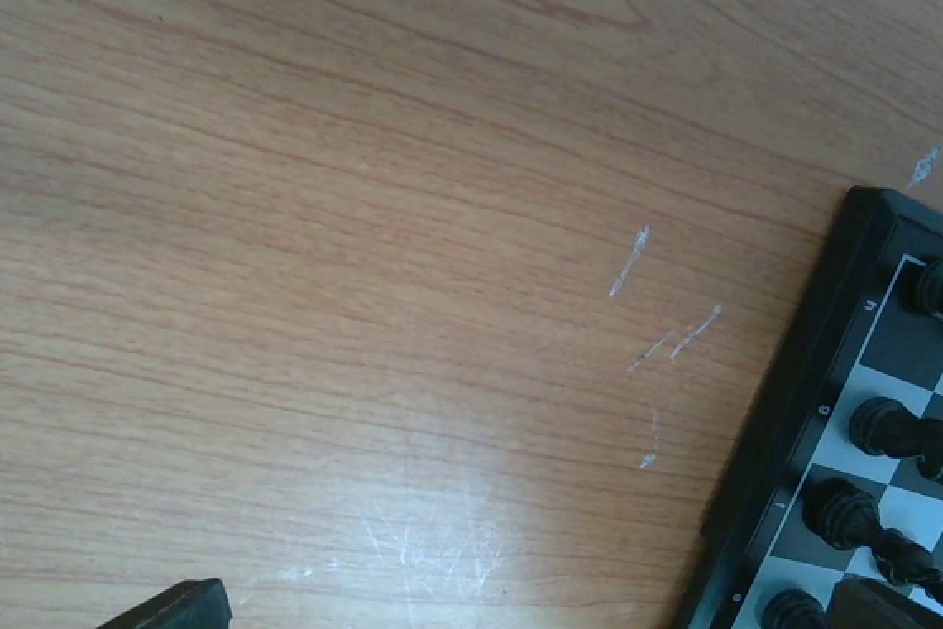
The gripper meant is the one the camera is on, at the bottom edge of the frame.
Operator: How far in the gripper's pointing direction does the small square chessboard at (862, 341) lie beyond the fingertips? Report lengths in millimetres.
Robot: 100
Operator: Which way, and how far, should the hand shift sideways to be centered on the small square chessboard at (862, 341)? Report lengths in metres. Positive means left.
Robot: -0.095
